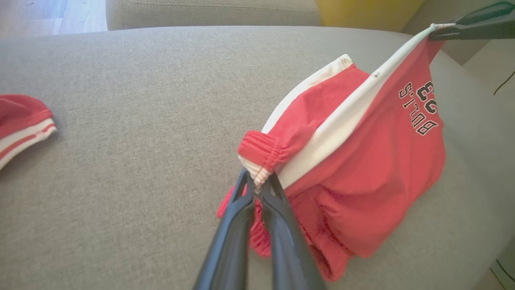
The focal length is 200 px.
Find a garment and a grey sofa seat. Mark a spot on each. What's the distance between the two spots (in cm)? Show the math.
Garment: at (349, 141), depth ≈ 13.5 cm
Grey sofa seat: at (129, 13), depth ≈ 39.9 cm
Difference across the image ≈ 44.0 cm
Depth difference = 39.9 - 13.5 = 26.4 cm
Distance = √(difference across the image² + depth difference²) = √(44.0² + 26.4²) = 51.3 cm
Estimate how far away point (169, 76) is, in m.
0.23
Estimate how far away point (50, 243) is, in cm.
12.8
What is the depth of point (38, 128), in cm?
15.3
